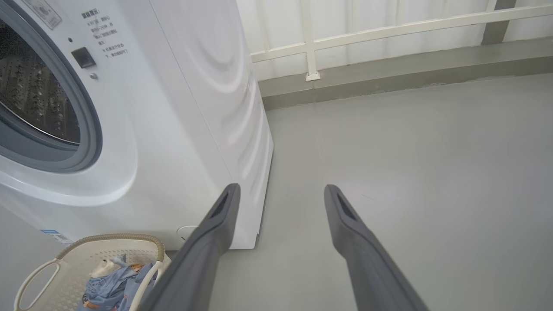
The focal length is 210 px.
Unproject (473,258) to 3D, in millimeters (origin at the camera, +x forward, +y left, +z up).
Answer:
(376, -357, -187)

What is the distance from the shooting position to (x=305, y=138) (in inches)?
30.75

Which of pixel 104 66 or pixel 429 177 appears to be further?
pixel 429 177

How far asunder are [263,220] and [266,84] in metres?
0.736

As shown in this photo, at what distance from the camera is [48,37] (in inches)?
9.02

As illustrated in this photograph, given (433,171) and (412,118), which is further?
(412,118)

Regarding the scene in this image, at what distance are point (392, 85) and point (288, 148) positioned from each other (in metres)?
0.528

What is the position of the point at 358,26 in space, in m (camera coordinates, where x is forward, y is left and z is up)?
(0.890, -0.345, 0.544)

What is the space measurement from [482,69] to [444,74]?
0.431 feet

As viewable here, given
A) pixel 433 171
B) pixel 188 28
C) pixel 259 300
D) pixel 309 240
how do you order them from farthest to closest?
1. pixel 433 171
2. pixel 309 240
3. pixel 259 300
4. pixel 188 28

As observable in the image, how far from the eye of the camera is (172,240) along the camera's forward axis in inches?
18.66

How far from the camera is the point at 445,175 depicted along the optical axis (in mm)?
526

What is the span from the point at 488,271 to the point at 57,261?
82.8 centimetres

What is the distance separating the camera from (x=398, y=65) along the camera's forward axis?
935 millimetres

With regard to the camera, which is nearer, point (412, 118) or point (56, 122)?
point (56, 122)

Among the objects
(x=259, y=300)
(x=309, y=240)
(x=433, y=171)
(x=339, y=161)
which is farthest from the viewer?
(x=339, y=161)

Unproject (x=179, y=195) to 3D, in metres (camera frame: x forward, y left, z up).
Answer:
(0.363, 0.164, -0.067)

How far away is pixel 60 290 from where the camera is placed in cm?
41.6

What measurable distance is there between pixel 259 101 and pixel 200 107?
1.108 feet

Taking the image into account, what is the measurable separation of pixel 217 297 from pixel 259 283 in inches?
3.49

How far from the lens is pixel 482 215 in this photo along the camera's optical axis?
430 mm

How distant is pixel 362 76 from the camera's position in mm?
926

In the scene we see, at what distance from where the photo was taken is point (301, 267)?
43.9cm
